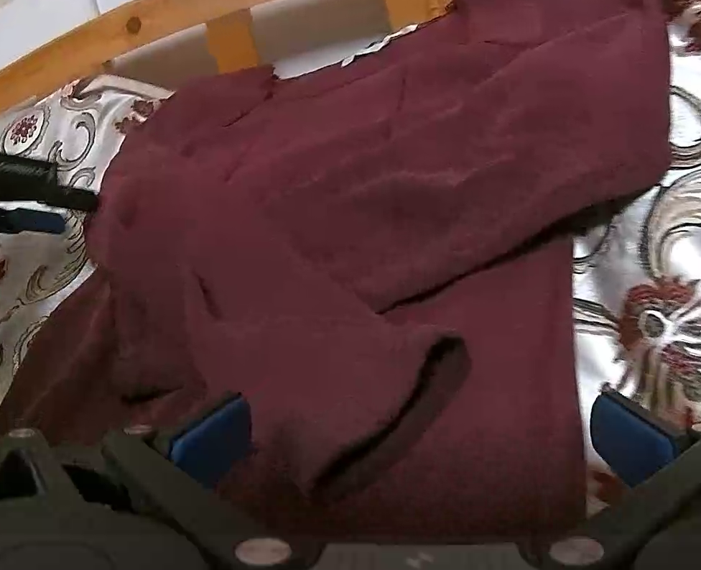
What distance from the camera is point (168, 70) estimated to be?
562mm

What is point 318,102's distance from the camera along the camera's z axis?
399 mm

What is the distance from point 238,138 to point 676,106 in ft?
1.054

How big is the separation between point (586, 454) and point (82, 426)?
9.91 inches

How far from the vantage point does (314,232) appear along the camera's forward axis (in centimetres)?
29.9

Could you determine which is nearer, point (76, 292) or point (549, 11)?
point (549, 11)

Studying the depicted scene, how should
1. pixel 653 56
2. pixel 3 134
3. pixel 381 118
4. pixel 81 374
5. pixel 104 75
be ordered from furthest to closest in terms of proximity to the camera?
pixel 104 75 → pixel 3 134 → pixel 381 118 → pixel 81 374 → pixel 653 56

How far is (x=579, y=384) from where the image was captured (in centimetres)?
19.0

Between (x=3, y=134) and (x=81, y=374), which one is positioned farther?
(x=3, y=134)

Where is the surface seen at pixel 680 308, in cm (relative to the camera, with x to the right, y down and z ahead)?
(12.2, 1.0, 17.2)

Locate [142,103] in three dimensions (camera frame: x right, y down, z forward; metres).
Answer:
(-0.237, -0.198, 0.539)

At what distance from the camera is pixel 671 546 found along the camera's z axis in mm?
48

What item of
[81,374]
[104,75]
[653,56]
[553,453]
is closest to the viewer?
[553,453]

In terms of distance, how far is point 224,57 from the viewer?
20.70 inches

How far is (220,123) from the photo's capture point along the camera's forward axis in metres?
0.458

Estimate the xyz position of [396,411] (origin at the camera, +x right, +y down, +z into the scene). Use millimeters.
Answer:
(16, 47, 195)

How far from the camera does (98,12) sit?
1.869 feet

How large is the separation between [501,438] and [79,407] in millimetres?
231

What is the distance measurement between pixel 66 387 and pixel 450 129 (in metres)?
0.268

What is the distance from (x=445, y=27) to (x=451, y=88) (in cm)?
12.5

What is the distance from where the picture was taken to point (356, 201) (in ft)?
0.987

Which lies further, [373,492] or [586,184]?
[586,184]

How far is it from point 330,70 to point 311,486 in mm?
389
